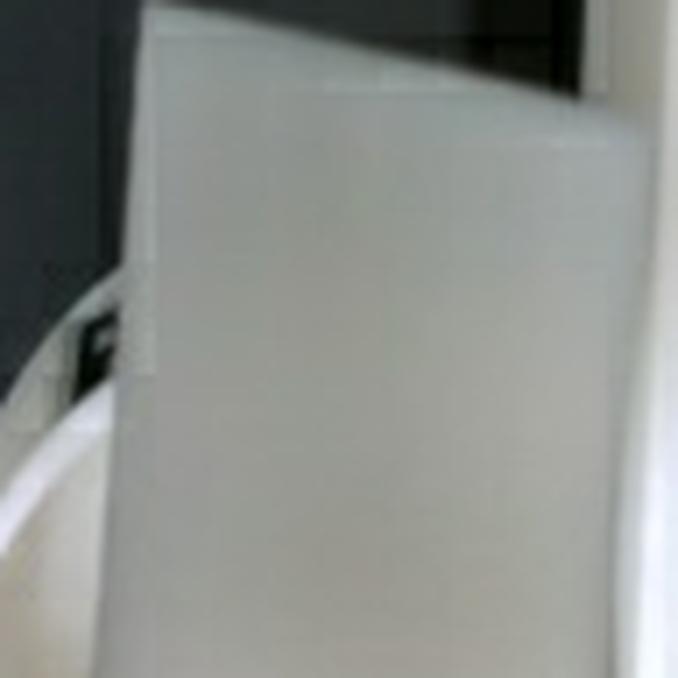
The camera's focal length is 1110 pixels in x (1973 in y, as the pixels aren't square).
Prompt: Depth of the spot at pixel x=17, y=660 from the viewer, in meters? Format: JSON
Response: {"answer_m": 0.162}

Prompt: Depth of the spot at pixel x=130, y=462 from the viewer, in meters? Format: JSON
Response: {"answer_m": 0.083}

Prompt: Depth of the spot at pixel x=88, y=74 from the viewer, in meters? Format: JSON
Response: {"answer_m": 0.167}

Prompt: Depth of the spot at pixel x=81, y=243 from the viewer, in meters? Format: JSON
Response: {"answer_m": 0.171}

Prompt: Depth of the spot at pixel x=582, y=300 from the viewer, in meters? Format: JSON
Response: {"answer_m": 0.081}

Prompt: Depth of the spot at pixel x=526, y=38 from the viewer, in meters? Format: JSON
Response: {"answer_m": 0.175}

